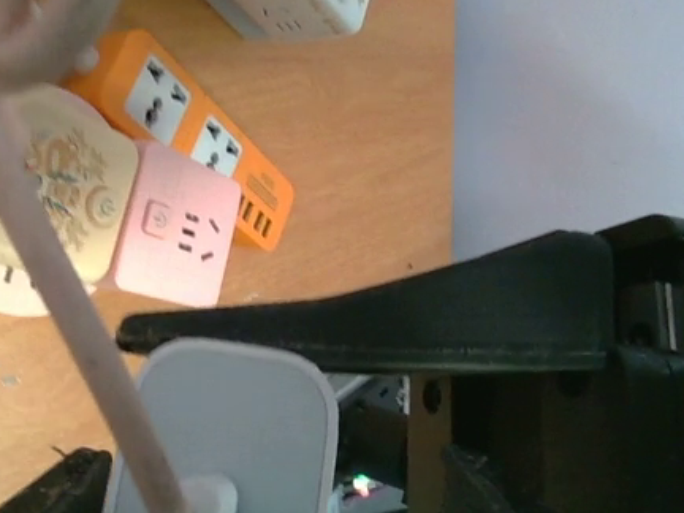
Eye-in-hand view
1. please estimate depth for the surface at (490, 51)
approx. 28.0 in
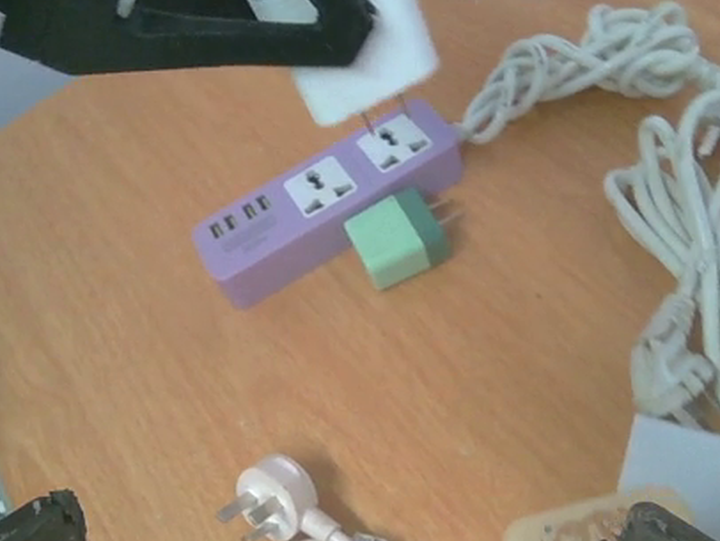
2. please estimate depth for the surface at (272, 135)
approx. 18.7 in
